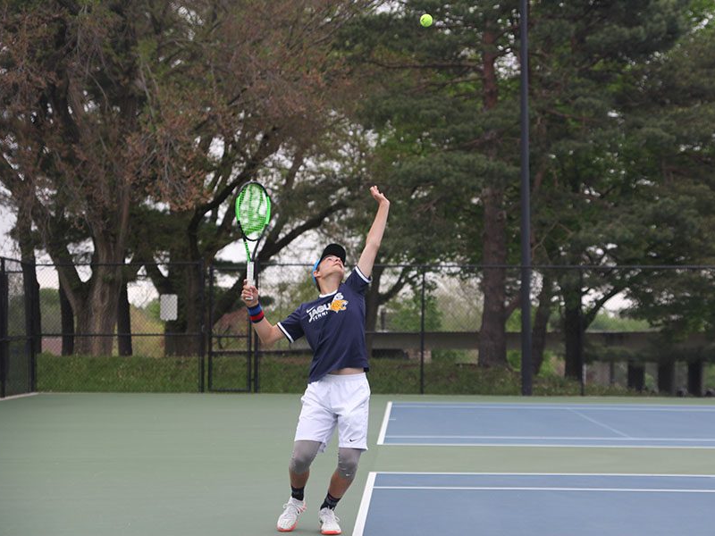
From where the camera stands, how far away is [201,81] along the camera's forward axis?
24968mm

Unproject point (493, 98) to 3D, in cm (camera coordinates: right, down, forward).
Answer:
(340, -423, 2694)

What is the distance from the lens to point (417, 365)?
2173cm

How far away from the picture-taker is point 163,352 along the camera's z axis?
80.1 ft

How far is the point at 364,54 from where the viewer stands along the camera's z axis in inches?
1069

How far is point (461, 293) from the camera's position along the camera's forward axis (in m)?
23.7

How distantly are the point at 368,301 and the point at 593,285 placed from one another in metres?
6.97

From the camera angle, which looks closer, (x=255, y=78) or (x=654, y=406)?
(x=654, y=406)

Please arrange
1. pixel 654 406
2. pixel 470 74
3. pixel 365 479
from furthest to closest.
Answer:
pixel 470 74 → pixel 654 406 → pixel 365 479

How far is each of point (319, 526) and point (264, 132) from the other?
22014 mm

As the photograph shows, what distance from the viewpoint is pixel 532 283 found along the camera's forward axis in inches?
984

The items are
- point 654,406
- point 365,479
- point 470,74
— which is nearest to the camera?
point 365,479

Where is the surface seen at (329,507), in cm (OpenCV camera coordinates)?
(-18, 155, 697)

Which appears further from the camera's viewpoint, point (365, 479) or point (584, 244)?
point (584, 244)

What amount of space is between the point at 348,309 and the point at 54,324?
1893 cm

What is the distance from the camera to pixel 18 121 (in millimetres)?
24016

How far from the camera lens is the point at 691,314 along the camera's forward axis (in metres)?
24.5

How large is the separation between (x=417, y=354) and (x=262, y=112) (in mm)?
7209

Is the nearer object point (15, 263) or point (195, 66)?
point (15, 263)

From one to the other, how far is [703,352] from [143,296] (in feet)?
40.4

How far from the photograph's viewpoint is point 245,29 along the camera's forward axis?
24.2 metres

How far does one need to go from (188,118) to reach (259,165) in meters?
6.83

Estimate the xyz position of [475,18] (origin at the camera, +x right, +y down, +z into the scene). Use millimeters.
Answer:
(2752, -5805, 25083)
